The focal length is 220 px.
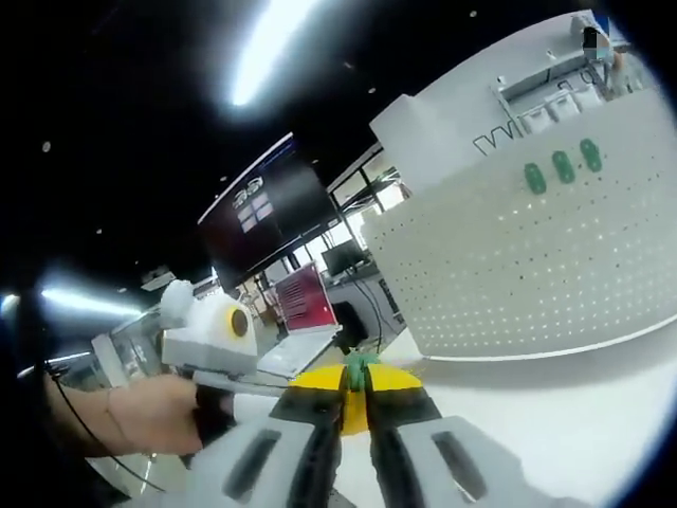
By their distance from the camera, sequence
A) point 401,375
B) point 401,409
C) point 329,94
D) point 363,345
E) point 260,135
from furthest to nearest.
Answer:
point 363,345, point 260,135, point 329,94, point 401,375, point 401,409

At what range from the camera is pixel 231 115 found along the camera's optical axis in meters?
1.678

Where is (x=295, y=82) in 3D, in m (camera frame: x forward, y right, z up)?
(1.651, -0.560, 1.765)

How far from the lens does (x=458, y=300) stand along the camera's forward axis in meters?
0.388

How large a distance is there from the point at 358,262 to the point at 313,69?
8.012 feet

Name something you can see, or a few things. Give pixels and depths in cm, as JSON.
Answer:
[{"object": "dark monitor", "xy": [270, 217], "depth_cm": 70.8}, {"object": "mounting plate", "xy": [529, 265], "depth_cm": 26.5}]

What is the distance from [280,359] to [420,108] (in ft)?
10.089

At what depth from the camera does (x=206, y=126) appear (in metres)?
1.611

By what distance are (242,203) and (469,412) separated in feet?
2.913

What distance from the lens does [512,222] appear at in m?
0.265

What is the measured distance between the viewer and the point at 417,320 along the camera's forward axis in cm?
48.7

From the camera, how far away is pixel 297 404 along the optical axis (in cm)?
6.4

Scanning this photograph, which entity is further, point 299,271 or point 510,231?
point 299,271

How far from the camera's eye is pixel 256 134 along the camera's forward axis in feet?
7.156

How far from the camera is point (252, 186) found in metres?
0.709

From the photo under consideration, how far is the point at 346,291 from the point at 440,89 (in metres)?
2.943

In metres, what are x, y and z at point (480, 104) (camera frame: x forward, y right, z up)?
(1.845, 1.528, 1.847)

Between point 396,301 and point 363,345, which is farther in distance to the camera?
point 363,345
